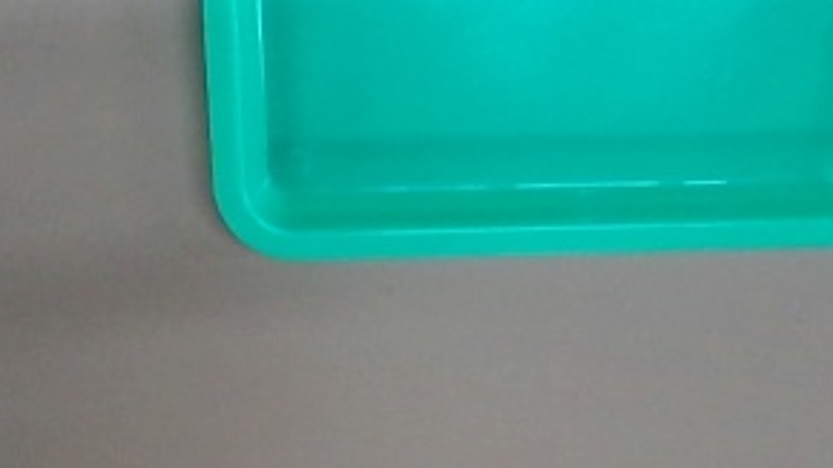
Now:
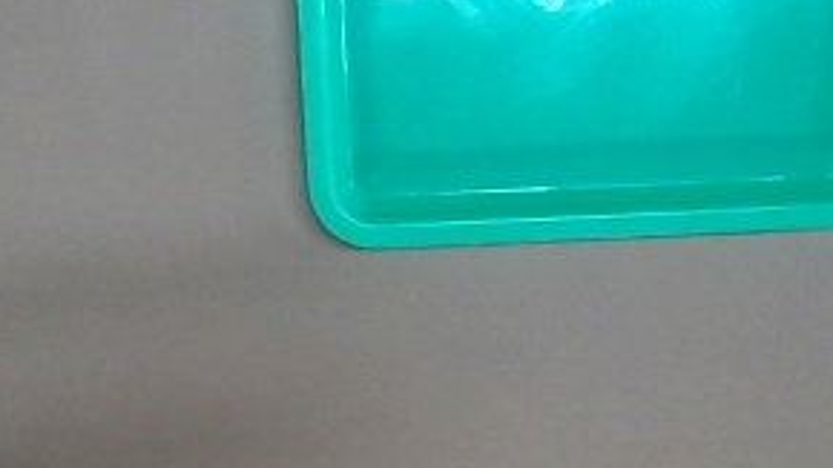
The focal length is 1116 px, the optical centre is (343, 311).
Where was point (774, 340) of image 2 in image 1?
[746, 359]
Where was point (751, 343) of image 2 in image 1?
[720, 362]
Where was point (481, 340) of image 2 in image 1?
[415, 355]
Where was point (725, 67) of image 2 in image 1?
[715, 49]
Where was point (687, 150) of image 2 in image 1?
[665, 146]
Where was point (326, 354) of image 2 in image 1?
[235, 368]
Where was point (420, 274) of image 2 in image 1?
[346, 280]
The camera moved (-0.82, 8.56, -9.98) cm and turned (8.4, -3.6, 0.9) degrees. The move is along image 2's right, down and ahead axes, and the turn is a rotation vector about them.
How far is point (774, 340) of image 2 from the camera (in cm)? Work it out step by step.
Match in image 1: (746, 359)
Lens distortion: small
Corrected for the turn = (746, 359) rotated by (-8.4, 3.6, -0.9) degrees = (837, 521)
Parallax in y = 521 − 340 = 181 px
Pixels from centre = 521 − 311 = 210 px
Depth = (focal length × move down − pixels from centre × move ahead) ÷ parallax = (1116 × 8.56 − 210 × (-9.98)) ÷ 181 = (9552.96 − (-2095.8)) ÷ 181 = 11648.76 ÷ 181 = 64.4 cm
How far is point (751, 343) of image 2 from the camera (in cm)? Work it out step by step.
Match in image 1: (720, 362)
Lens distortion: small
Corrected for the turn = (720, 362) rotated by (-8.4, 3.6, -0.9) degrees = (810, 525)
Parallax in y = 525 − 343 = 182 px
Pixels from centre = 525 − 311 = 214 px
Depth = (focal length × move down − pixels from centre × move ahead) ÷ parallax = (1116 × 8.56 − 214 × (-9.98)) ÷ 182 = (9552.96 − (-2135.72)) ÷ 182 = 11688.68 ÷ 182 = 64.2 cm
